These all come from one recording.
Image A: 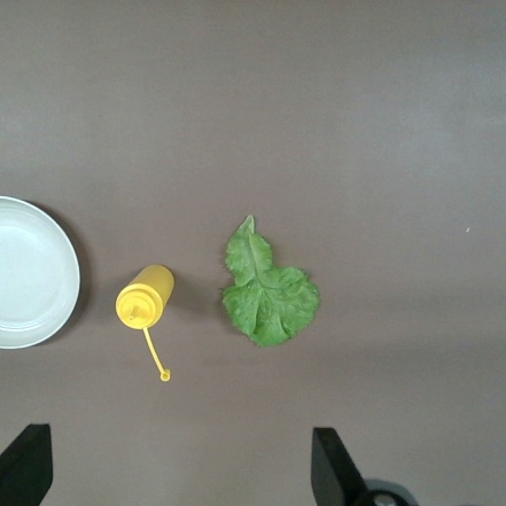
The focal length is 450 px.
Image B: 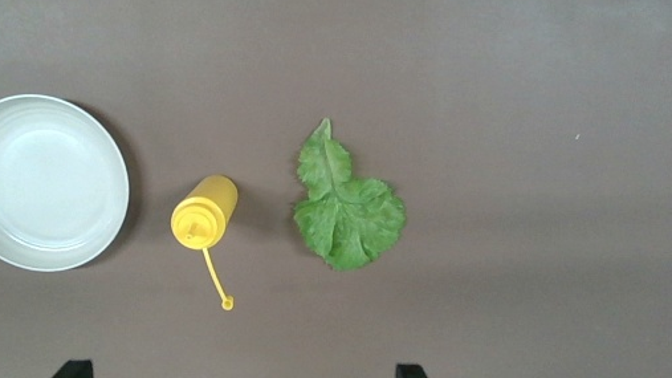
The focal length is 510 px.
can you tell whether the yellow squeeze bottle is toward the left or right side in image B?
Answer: Left.
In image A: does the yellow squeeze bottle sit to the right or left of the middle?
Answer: Left.
